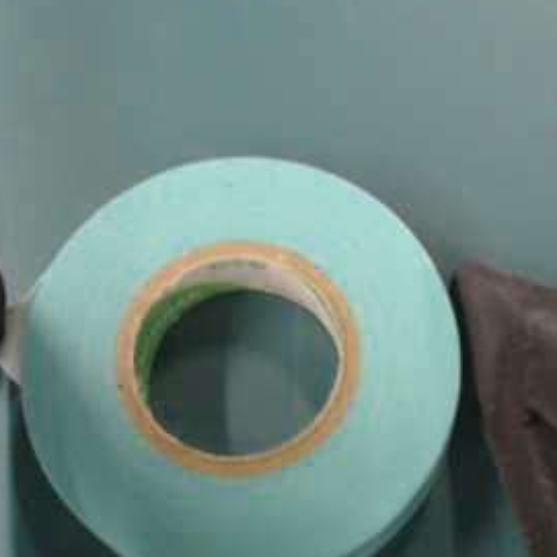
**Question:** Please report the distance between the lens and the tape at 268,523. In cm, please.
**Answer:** Around 15.4 cm.

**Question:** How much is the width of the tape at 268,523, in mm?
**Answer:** I'd put it at 53 mm.

